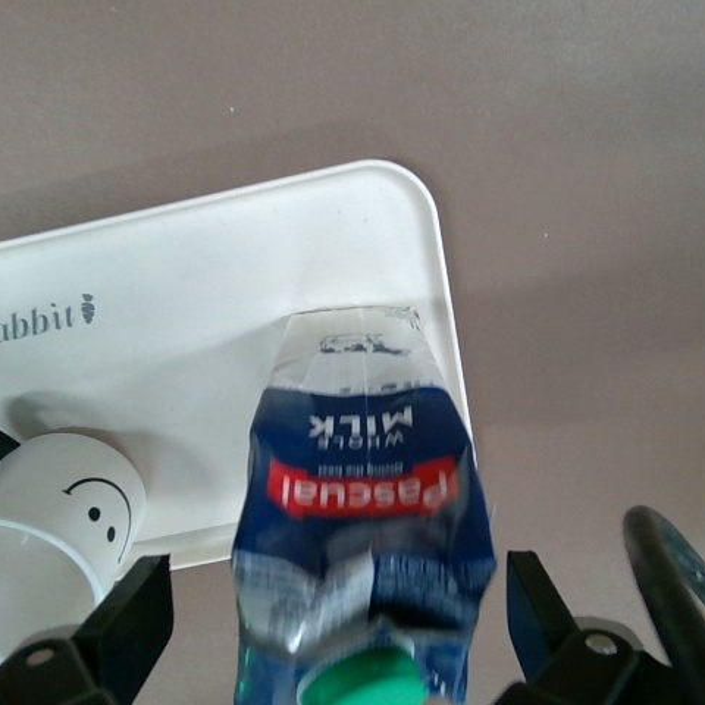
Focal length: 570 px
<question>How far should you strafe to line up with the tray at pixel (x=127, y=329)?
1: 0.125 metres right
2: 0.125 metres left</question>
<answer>2</answer>
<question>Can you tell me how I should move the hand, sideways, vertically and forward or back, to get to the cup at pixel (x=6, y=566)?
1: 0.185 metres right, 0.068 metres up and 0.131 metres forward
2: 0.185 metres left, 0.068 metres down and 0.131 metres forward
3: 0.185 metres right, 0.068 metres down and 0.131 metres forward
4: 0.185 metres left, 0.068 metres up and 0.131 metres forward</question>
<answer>2</answer>
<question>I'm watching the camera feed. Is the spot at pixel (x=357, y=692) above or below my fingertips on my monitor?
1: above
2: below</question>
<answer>2</answer>
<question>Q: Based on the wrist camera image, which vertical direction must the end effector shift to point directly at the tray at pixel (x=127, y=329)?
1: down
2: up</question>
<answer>2</answer>
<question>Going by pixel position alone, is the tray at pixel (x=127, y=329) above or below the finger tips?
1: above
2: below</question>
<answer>1</answer>
